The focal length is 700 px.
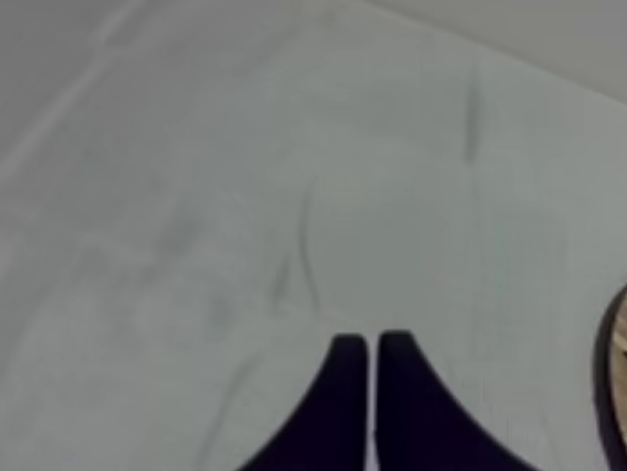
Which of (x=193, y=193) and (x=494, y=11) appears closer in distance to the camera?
(x=193, y=193)

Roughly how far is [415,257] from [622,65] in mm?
365

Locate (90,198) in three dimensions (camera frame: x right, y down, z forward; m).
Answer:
(-0.132, -0.022, 0.397)

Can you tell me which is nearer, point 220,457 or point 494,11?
point 220,457

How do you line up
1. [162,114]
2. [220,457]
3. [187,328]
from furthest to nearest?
[162,114] > [187,328] > [220,457]

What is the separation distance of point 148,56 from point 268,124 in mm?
115

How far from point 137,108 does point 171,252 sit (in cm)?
13.3

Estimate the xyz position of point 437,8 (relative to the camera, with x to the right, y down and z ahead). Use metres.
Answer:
(0.118, -0.221, 0.642)

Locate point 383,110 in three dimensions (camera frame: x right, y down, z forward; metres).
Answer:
(0.053, -0.095, 0.524)

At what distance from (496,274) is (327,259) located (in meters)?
0.108

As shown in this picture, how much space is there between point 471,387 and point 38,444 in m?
0.220

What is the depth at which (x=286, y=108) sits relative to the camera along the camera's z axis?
49.7cm

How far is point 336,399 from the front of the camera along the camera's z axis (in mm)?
102

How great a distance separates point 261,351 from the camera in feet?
1.137

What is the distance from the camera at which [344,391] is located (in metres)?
0.105

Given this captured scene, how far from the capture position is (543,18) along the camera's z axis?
61.7 centimetres

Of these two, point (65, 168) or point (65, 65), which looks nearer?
point (65, 168)

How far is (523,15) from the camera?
621 mm

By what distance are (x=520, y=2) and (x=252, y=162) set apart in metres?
0.336

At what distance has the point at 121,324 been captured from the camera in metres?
0.342

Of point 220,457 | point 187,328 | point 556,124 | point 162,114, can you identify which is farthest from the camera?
point 556,124

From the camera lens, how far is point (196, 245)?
1.275 ft

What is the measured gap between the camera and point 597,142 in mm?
571
